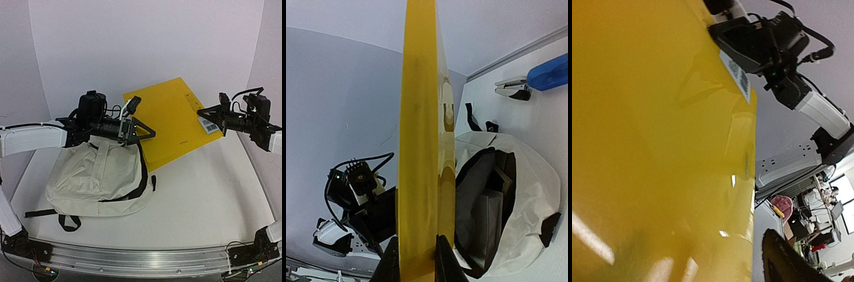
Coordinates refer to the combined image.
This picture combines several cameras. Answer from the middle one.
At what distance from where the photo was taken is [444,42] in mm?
676

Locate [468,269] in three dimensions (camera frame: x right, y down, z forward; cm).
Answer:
(8.9, 26.8, 35.7)

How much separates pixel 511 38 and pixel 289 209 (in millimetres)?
1076

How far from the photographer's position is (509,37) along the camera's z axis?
0.529 m

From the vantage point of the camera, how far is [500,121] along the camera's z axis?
0.582 m

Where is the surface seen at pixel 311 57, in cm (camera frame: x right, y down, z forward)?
(-50.1, -36.6, 73.2)

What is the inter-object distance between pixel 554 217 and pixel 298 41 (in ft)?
3.524

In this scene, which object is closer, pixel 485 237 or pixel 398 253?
pixel 398 253

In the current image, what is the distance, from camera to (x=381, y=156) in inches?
32.90

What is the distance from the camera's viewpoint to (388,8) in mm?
533

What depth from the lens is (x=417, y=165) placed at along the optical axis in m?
0.077

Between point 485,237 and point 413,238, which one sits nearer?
point 413,238

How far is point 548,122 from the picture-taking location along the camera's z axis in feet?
1.312

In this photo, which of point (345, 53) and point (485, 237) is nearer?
point (485, 237)

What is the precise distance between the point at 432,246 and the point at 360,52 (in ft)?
2.919

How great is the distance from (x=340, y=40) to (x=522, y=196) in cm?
89.1

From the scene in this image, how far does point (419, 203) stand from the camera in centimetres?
7.6

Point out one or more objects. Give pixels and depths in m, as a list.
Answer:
- blue stapler [552, 71]: 0.365 m
